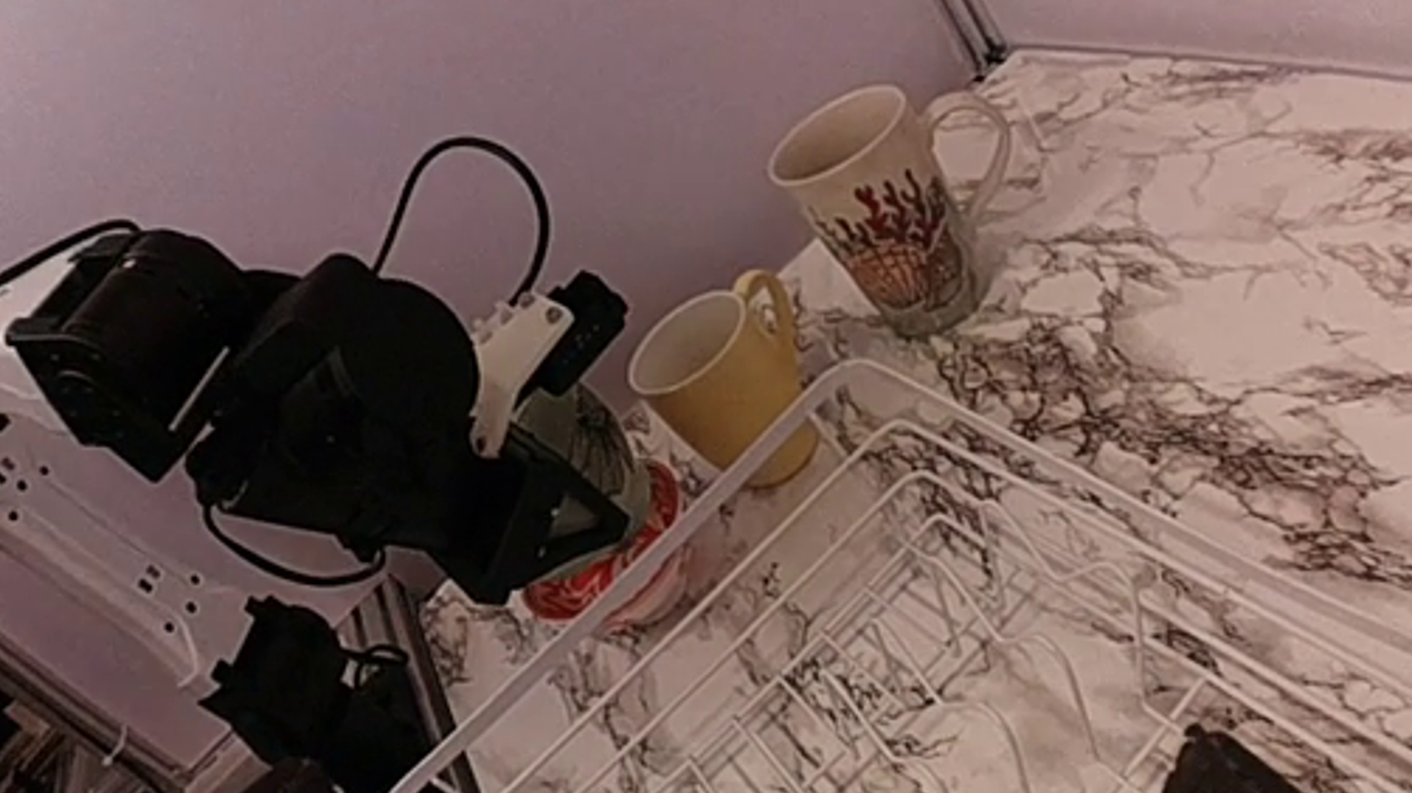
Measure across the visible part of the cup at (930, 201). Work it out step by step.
Physical span: about 13.1 cm
Endpoints: (846, 96), (978, 260)
Apparent span = sqrt((978 - 846)^2 + (260 - 96)^2) = 211 px
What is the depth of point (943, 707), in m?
0.402
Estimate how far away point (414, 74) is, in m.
0.681
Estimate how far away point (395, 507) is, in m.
0.367
